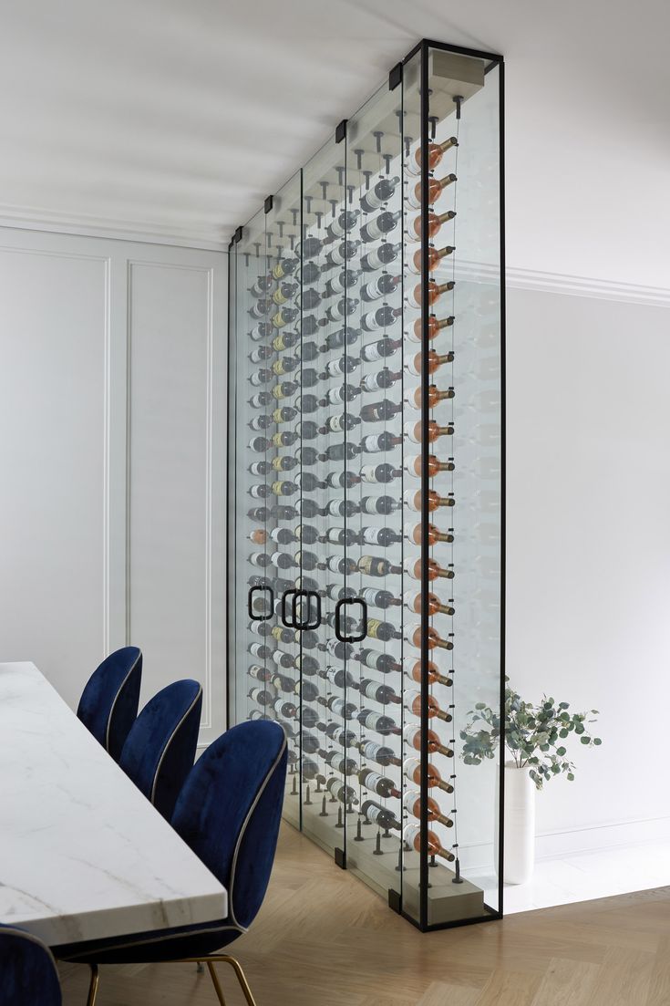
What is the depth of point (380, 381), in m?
3.42
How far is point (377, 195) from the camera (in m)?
3.47
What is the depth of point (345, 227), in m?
3.77
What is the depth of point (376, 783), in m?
3.47
